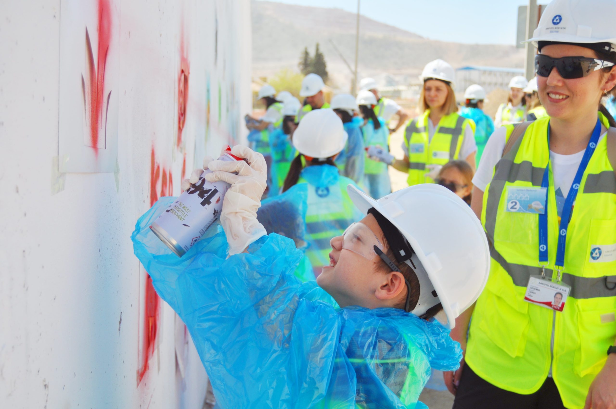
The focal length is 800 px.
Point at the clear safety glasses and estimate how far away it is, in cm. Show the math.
Pixel: (369, 249)
Endpoints: (349, 226), (410, 297)
Apparent size = √((410 − 349)² + (297 − 226)²) = 94 px
Real size ≈ 15.5 cm
Distance from the camera = focal length × real size / apparent size = 800 × 15.5 / 94 = 131.9 cm
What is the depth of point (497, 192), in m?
1.656
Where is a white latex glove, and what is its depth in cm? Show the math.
Pixel: (241, 196)
Endpoints: (241, 144), (241, 252)
Apparent size = 252 − 144 = 108 px
Real size ≈ 15.9 cm
Distance from the camera = focal length × real size / apparent size = 800 × 15.9 / 108 = 117.8 cm
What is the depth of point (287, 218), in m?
2.149
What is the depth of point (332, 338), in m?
1.156
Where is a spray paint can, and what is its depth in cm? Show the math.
Pixel: (193, 211)
Endpoints: (167, 246), (236, 157)
Apparent size = √((236 − 167)² + (246 − 157)²) = 113 px
Real size ≈ 16.3 cm
Distance from the camera = focal length × real size / apparent size = 800 × 16.3 / 113 = 115.4 cm
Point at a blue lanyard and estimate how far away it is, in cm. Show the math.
Pixel: (566, 205)
Endpoints: (544, 265), (597, 120)
Apparent size = √((597 − 544)² + (265 − 120)²) = 154 px
Real size ≈ 30.2 cm
Distance from the camera = focal length × real size / apparent size = 800 × 30.2 / 154 = 156.9 cm
